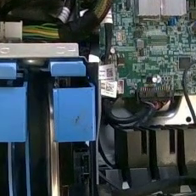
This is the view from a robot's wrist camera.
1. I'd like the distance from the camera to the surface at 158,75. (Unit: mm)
Around 315 millimetres.
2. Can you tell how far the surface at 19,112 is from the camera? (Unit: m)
Around 0.16 metres.
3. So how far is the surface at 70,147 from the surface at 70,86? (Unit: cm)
Around 3 centimetres.
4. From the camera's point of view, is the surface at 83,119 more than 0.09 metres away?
Yes.
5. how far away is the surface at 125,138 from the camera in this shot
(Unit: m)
Around 0.24 metres.
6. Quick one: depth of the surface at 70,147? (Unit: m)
Around 0.17 metres.
